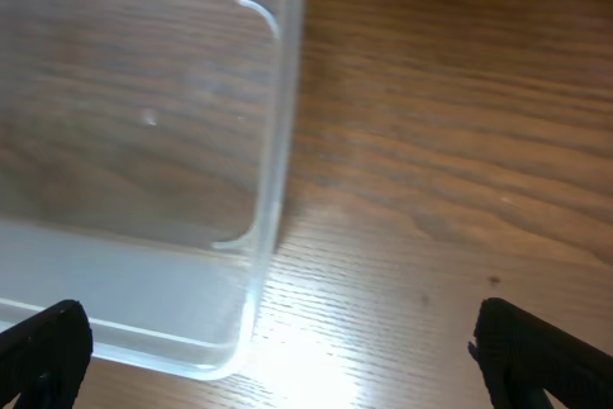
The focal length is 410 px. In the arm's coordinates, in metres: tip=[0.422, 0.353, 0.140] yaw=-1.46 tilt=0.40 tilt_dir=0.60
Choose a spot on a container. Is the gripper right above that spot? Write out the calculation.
Container: at (85, 76)
Spot straight below the gripper: (325, 223)
Error right in the picture: about -0.149 m
Error up in the picture: about 0.088 m
Picture right, in the arm's axes = (cos(yaw), sin(yaw)) = (cos(-1.46), sin(-1.46)) = (0.111, -0.994)
Picture up, in the arm's axes = (-sin(yaw), cos(yaw)) = (0.994, 0.111)
Move = error right * picture right + error up * picture up = -0.149 * (0.111, -0.994) + 0.088 * (0.994, 0.111) = (0.071, 0.158) m
Target = tip + move = (0.422, 0.353) + (0.071, 0.158) = (0.493, 0.511) m
Distance to move = sqrt(0.071^2 + 0.158^2) = 0.173 m
Lined up (within 0.02 m)? 0.173 >= 0.02, so no
